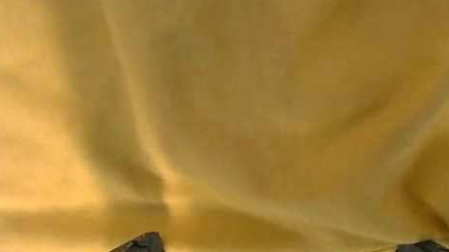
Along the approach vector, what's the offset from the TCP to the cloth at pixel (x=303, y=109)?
1.4 cm
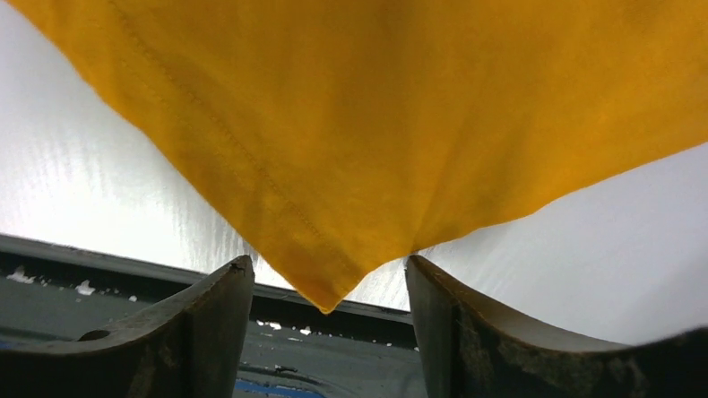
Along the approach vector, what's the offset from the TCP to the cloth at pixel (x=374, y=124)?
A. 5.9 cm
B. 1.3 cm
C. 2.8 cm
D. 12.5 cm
B
